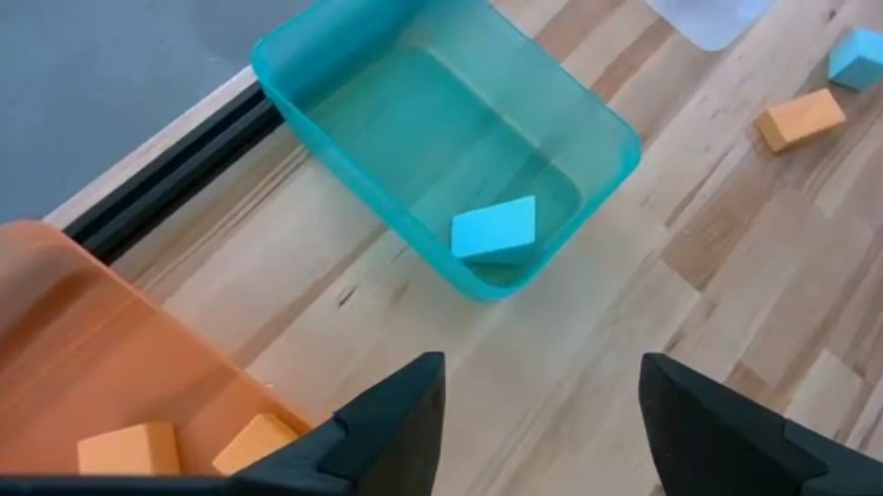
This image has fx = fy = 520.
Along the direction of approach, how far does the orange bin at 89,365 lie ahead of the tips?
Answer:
Roughly 13.9 cm
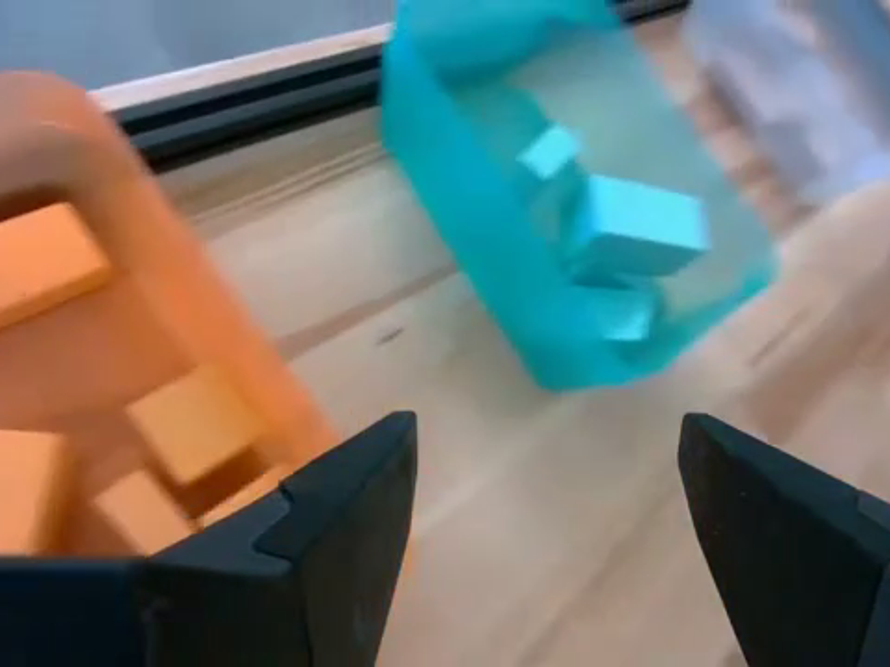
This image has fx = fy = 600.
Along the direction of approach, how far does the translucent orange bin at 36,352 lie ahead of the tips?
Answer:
Roughly 9.5 cm
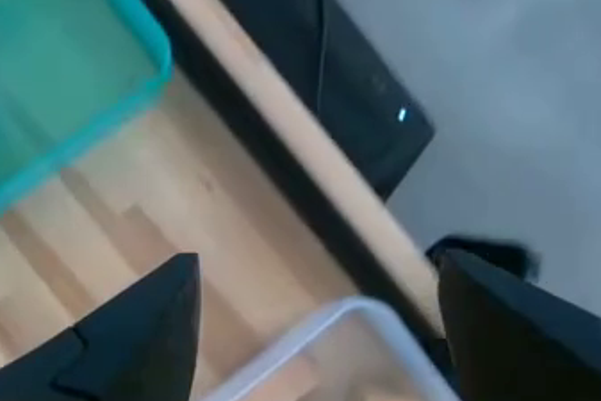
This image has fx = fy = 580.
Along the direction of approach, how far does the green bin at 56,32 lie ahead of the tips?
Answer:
Roughly 26.3 cm
